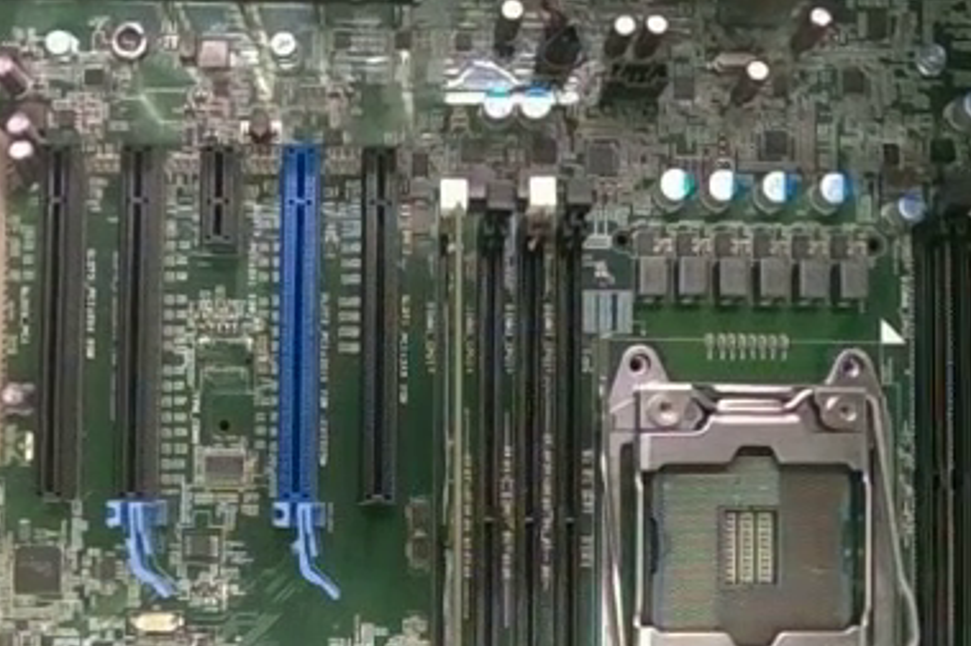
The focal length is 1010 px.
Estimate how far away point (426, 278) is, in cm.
26.3
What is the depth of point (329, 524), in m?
0.260
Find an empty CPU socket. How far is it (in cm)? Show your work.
Pixel: (744, 544)
Edges: (605, 546), (895, 546)
Size in pixels = 895 - 605 = 290 px
Actual size ≈ 7.6 cm
Depth = focal length · actual size / size in pixels = 1010 · 7.6 / 290 = 26.5 cm
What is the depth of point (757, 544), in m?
0.260
